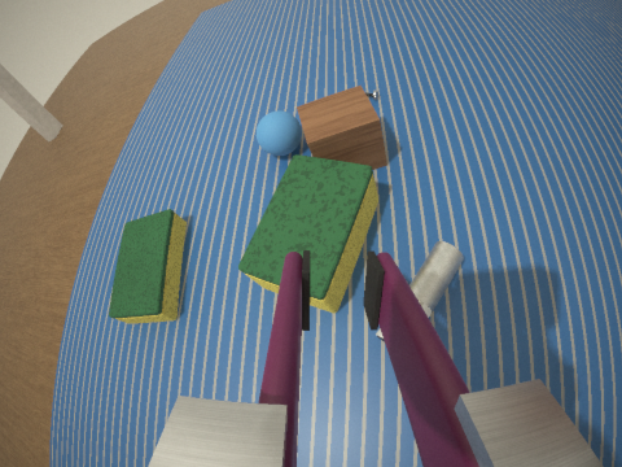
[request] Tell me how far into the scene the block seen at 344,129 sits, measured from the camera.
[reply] 20.9 centimeters
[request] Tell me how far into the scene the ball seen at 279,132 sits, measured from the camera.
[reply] 25.2 centimeters
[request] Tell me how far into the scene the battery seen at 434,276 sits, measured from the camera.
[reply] 17.8 centimeters
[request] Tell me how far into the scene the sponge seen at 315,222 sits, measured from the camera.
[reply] 19.4 centimeters
